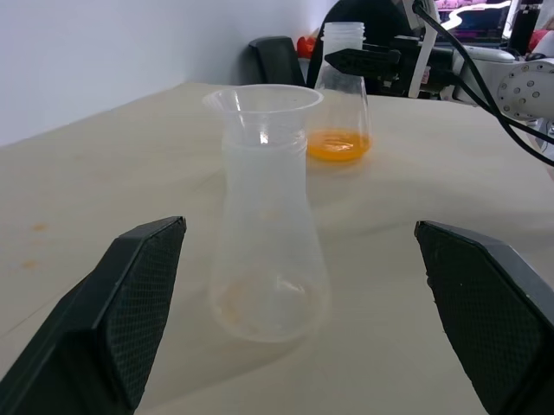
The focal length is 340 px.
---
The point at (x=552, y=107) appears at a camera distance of 31 cm.
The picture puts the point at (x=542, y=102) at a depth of 31 cm.
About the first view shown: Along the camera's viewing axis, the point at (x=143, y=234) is 8 cm out.
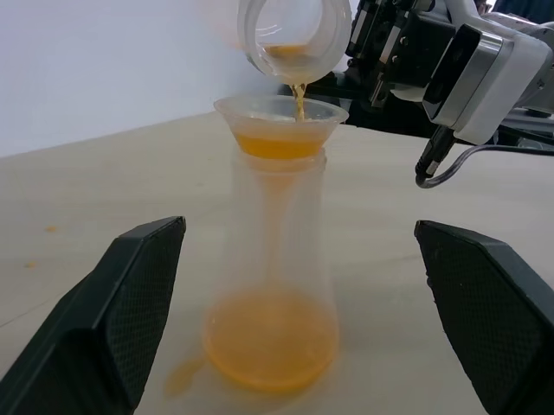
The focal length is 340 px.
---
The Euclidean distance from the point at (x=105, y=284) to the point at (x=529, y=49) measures 18 cm.
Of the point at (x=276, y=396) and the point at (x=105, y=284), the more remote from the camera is the point at (x=276, y=396).
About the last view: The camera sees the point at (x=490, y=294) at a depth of 7 cm.
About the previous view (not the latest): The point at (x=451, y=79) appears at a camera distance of 33 cm.
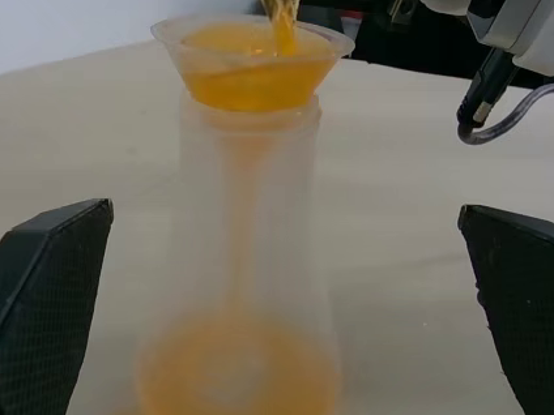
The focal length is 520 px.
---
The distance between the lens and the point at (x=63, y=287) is 7 cm.
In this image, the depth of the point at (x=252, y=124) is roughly 13 cm.
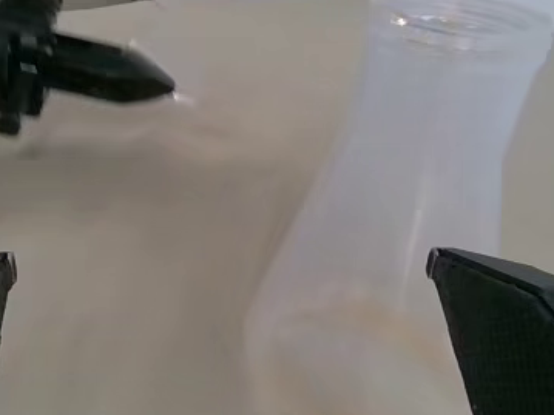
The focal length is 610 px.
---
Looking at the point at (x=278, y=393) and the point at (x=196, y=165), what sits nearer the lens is the point at (x=278, y=393).
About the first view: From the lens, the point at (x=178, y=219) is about 10 cm away.
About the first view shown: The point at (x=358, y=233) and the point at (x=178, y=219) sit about 24 cm from each other.
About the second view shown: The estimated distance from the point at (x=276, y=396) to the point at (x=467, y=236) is 15 cm.
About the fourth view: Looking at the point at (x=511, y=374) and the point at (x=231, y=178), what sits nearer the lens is the point at (x=511, y=374).
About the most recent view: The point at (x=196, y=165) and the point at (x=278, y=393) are 17 cm apart.
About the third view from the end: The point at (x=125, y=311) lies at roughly 6 cm from the camera.
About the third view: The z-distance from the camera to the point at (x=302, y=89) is 13 cm.
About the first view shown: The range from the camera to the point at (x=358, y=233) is 31 cm.
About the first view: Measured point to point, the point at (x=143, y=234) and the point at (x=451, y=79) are 35 cm apart.
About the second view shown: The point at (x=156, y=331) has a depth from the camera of 8 cm.
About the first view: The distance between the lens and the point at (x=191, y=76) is 87 cm.
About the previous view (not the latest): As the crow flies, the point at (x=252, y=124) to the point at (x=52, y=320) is 8 cm.
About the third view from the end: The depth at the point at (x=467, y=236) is 8 cm.
